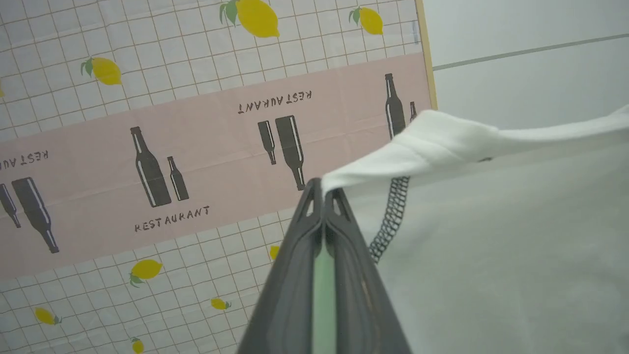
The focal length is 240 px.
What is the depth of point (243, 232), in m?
0.505
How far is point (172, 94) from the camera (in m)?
0.439
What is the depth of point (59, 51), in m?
0.402
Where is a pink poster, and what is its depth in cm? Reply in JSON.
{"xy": [193, 163], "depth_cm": 46.5}
